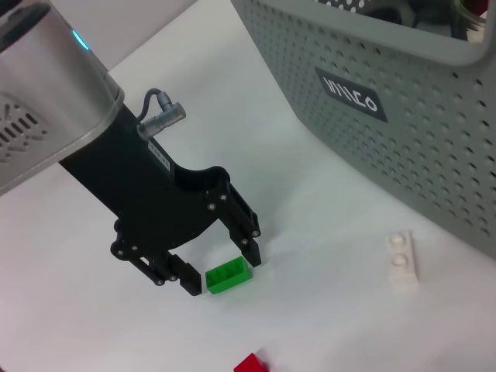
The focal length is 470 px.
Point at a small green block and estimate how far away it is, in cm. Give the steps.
Position in the image: (229, 275)
Opposite edges: (205, 286), (250, 265)
Size in pixels = √((250 − 205)² + (286 − 265)²) = 50 px
Actual size ≈ 3.6 cm
Depth = focal length × actual size ÷ size in pixels = 470 × 3.6 ÷ 50 = 33.8 cm
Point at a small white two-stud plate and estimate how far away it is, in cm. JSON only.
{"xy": [402, 260], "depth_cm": 28.9}
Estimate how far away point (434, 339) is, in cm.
26.1
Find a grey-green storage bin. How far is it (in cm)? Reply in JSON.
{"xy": [402, 116], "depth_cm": 22.7}
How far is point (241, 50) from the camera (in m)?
0.573
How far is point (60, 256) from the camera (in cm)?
48.3
